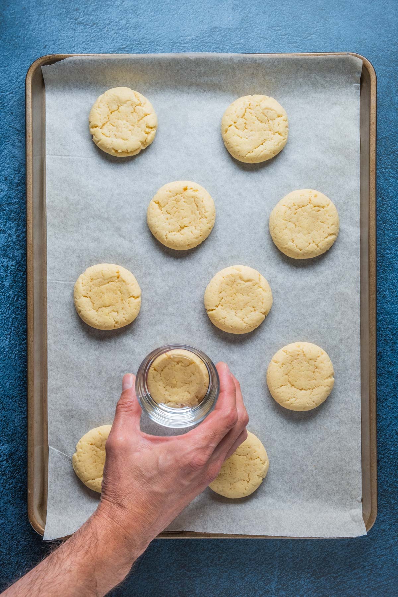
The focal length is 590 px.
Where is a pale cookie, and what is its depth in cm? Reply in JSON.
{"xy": [122, 122], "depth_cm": 55.5}
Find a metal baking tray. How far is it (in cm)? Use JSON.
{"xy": [40, 296], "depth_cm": 56.0}
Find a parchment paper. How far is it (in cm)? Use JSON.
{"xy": [182, 276], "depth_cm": 56.2}
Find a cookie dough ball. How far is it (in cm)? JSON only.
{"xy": [304, 224], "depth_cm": 55.4}
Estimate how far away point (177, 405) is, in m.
0.534
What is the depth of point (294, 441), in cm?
55.9
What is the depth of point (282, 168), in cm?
56.4
